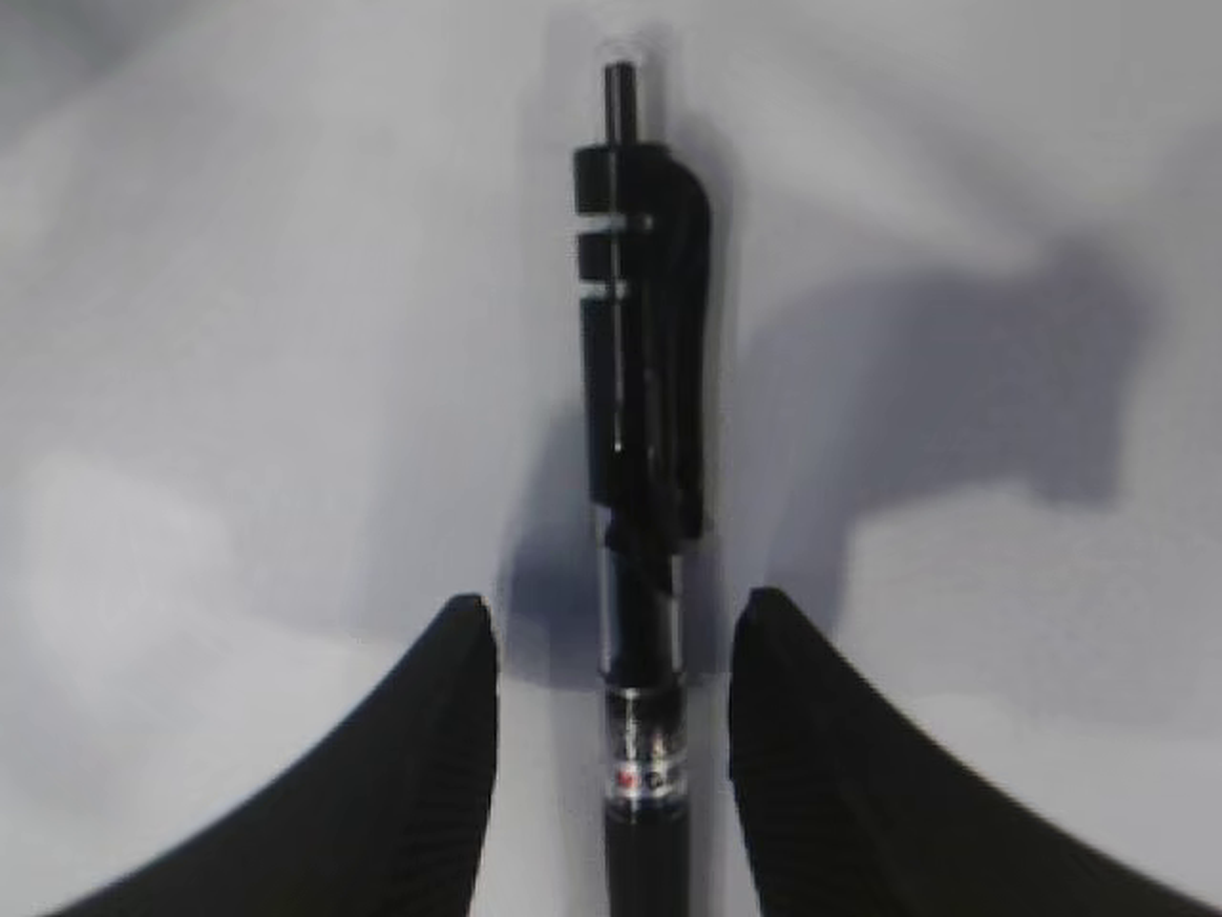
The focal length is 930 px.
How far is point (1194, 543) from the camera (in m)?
0.121
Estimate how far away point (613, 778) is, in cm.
12.3
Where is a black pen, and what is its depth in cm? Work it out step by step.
Position in the image: (642, 247)
Opposite edges: (591, 491), (702, 486)
Apparent size = sqrt((702 - 591)**2 + (491 - 486)**2) = 111 px
Actual size ~ 1.4 cm
Distance from the camera = focal length * actual size / apparent size = 930 * 1.4 / 111 = 11.7 cm
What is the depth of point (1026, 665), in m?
0.126
